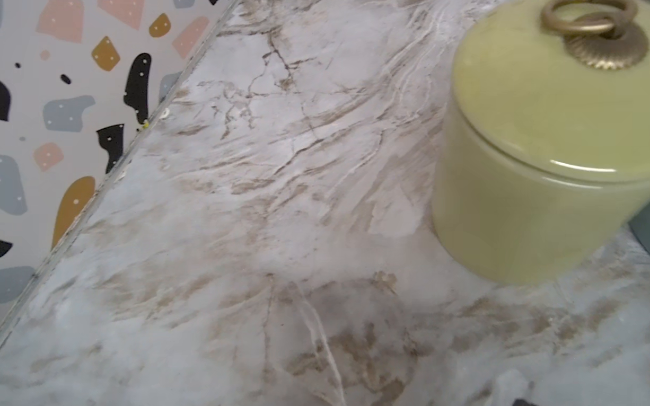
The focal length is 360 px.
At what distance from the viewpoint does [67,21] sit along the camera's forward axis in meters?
0.27

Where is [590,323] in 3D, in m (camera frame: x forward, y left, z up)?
(0.152, -0.118, -0.050)

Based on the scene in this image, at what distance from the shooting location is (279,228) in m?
0.20

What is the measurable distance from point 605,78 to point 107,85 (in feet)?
1.09

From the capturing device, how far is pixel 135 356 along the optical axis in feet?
0.59

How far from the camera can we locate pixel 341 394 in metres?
0.15

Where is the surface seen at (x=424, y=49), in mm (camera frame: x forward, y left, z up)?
(263, -73, 104)

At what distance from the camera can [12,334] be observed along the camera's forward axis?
20.0 cm

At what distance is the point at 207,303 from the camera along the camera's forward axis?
0.620ft

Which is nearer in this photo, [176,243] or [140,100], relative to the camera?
[176,243]

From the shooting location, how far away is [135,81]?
0.32 metres

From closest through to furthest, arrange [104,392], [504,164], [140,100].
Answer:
[504,164] → [104,392] → [140,100]

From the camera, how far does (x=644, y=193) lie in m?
0.10

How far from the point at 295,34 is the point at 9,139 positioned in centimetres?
21.4

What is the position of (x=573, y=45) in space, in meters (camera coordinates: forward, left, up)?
(0.107, -0.075, 0.044)

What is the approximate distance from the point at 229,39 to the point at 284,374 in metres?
0.26

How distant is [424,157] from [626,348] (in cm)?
12.8

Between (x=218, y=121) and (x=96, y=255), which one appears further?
(x=218, y=121)

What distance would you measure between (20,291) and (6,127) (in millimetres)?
111

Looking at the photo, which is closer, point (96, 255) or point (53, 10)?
point (96, 255)

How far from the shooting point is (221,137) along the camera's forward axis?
253 mm

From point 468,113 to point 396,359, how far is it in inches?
4.10

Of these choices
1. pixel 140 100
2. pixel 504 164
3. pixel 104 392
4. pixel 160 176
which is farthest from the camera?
pixel 140 100
